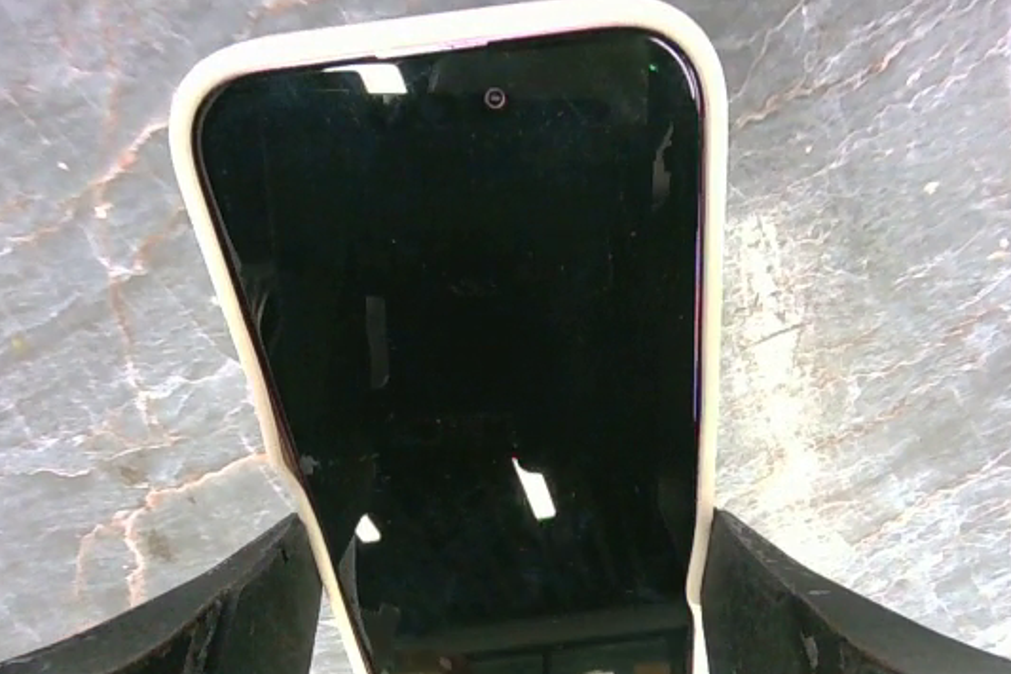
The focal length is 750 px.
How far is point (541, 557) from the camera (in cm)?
14.1
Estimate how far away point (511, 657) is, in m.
0.156
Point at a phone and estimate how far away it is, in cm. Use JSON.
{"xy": [456, 213], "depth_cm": 10.6}
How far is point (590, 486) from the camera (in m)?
0.132
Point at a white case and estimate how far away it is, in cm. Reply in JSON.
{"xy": [607, 10], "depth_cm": 9.2}
